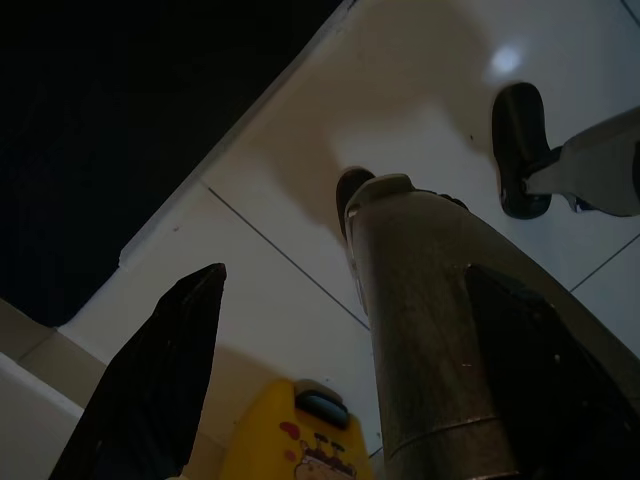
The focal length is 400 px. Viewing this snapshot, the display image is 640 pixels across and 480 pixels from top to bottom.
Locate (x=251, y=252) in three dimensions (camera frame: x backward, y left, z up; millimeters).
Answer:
(-576, 99, -17)

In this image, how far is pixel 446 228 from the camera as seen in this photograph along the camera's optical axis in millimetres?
162

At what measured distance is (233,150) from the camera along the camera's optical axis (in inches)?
20.62

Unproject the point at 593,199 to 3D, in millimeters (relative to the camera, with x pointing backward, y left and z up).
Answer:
(-367, -254, 38)

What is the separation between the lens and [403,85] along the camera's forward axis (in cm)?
51.5

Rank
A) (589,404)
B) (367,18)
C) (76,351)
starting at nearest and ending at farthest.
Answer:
(589,404) → (367,18) → (76,351)

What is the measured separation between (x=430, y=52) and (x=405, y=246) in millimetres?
433

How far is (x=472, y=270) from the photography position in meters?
0.10

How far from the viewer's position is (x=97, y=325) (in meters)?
0.59

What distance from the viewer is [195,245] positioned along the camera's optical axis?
56.8cm

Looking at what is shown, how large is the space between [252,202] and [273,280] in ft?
0.39

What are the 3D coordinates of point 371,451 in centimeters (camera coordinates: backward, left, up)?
(-69.9, -9.0, -37.0)

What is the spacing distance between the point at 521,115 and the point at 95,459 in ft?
1.93

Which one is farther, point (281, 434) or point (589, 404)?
point (281, 434)

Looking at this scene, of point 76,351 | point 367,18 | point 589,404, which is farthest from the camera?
point 76,351

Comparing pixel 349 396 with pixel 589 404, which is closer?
pixel 589 404

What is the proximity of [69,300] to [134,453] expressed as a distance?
1.971ft

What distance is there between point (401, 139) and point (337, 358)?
0.35 meters

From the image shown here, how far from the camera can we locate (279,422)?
0.58m

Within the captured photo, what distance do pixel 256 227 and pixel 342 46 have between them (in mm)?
263

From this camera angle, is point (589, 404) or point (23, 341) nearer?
point (589, 404)

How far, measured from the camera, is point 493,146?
54.6cm

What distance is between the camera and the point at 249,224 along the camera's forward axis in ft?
1.86
